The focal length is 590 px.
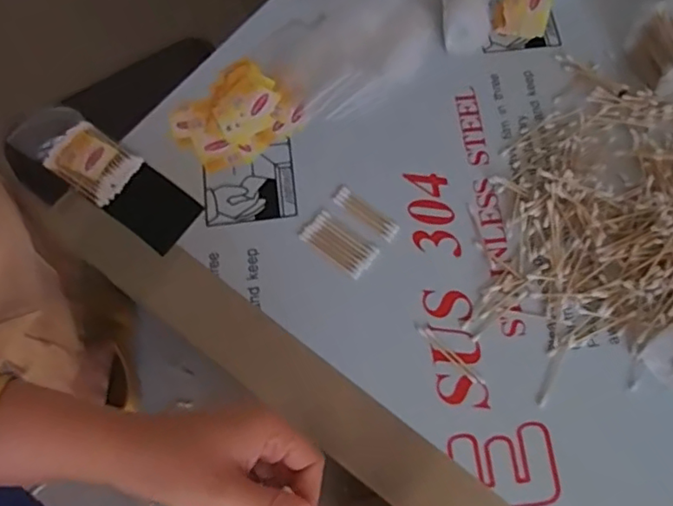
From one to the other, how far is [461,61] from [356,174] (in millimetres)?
180

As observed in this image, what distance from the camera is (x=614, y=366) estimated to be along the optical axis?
51.9cm

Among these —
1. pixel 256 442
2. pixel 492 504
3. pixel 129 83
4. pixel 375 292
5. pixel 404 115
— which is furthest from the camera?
pixel 129 83

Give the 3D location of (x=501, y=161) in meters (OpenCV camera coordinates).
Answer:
(0.172, -0.095, 0.600)

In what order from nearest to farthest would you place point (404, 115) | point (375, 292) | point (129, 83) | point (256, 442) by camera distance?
point (256, 442), point (375, 292), point (404, 115), point (129, 83)

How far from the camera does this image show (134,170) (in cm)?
60.9

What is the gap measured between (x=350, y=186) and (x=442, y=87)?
15.4cm

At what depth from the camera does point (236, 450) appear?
1.134ft

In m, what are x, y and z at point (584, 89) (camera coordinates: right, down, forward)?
(0.271, -0.177, 0.624)

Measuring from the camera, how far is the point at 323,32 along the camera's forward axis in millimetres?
661

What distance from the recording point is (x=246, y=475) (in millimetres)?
345

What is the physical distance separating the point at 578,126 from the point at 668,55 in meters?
0.117

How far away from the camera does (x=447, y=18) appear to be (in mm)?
636

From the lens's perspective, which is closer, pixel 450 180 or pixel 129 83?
pixel 450 180

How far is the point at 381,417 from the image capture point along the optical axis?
1.772 feet

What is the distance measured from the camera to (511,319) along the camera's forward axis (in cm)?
53.8

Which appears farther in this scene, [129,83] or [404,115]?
[129,83]

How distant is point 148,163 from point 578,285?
0.442 meters

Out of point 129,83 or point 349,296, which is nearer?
point 349,296

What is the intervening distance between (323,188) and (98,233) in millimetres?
225

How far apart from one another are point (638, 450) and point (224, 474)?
1.225 feet

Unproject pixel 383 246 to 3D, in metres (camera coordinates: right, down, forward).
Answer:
(0.047, -0.006, 0.571)

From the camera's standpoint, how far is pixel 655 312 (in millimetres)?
519
